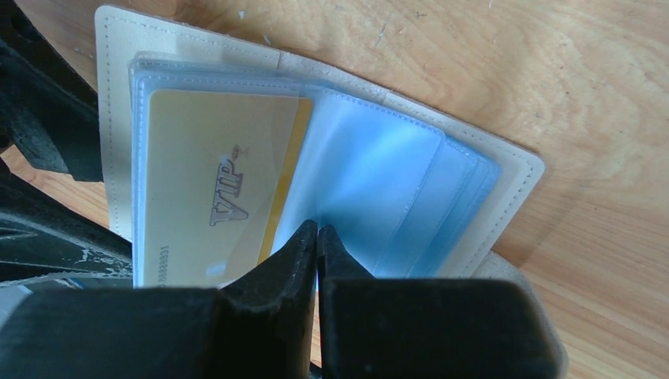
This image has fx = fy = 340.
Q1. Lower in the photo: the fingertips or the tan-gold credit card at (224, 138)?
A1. the fingertips

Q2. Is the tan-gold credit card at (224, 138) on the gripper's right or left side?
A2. left

